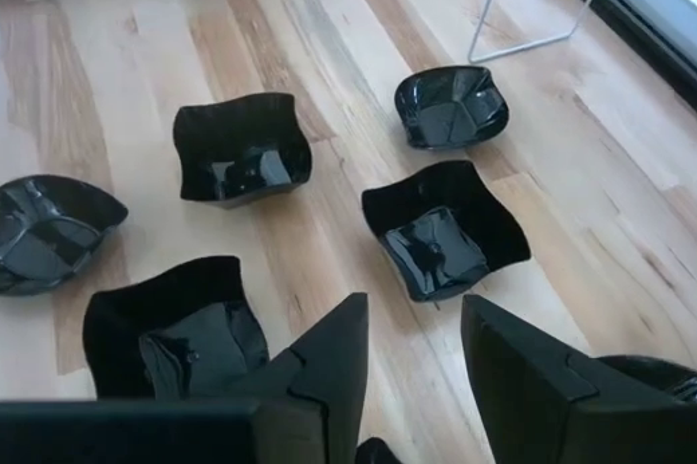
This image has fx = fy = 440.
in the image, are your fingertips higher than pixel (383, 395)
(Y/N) Y
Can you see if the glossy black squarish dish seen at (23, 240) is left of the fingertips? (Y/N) Y
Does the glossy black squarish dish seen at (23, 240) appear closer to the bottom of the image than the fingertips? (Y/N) N
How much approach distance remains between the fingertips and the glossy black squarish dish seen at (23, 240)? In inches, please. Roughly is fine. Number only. 6
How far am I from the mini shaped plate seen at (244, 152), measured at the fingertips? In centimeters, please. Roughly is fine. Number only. 24
